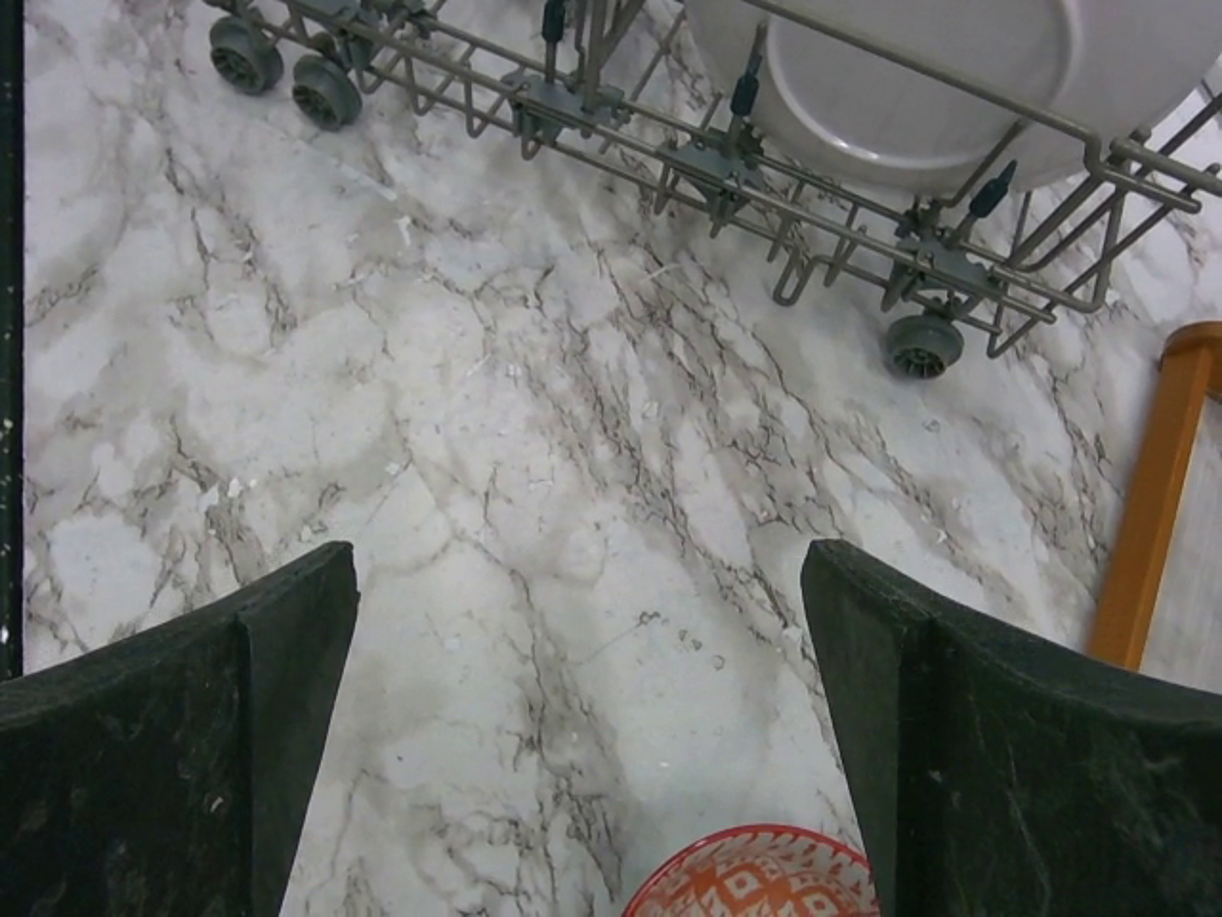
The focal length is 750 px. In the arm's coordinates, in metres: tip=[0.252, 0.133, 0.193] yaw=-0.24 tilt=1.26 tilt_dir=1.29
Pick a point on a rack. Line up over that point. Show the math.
Rack: pixel (999, 285)
Spot straight below the gripper: (536, 661)
Gap right in the image: about 0.183 m
Gap up in the image: about 0.141 m
Image right, in the arm's axes = (cos(yaw), sin(yaw)) = (cos(-0.24), sin(-0.24)) = (0.971, -0.238)
Image up, in the arm's axes = (-sin(yaw), cos(yaw)) = (0.238, 0.971)
Move = gap right * image right + gap up * image up = 0.183 * (0.971, -0.238) + 0.141 * (0.238, 0.971) = (0.211, 0.093) m
Goal = tip + move = (0.252, 0.133) + (0.211, 0.093) = (0.463, 0.226) m
Distance to move = sqrt(0.211^2 + 0.093^2) = 0.231 m
Lined up before the move (within 0.02 m)? 0.231 >= 0.02, so no
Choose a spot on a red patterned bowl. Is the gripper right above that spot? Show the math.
Red patterned bowl: pixel (745, 870)
Spot straight below the gripper: (536, 661)
Gap right in the image: about 0.077 m
Gap up in the image: about -0.077 m
Image right, in the arm's axes = (cos(yaw), sin(yaw)) = (cos(-0.24), sin(-0.24)) = (0.971, -0.238)
Image up, in the arm's axes = (-sin(yaw), cos(yaw)) = (0.238, 0.971)
Move = gap right * image right + gap up * image up = 0.077 * (0.971, -0.238) + (-0.077) * (0.238, 0.971) = (0.056, -0.093) m
Goal = tip + move = (0.252, 0.133) + (0.056, -0.093) = (0.308, 0.040) m
Distance to move = sqrt(0.056^2 + (-0.093)^2) = 0.109 m
Lined up (within 0.02 m)? 0.109 >= 0.02, so no
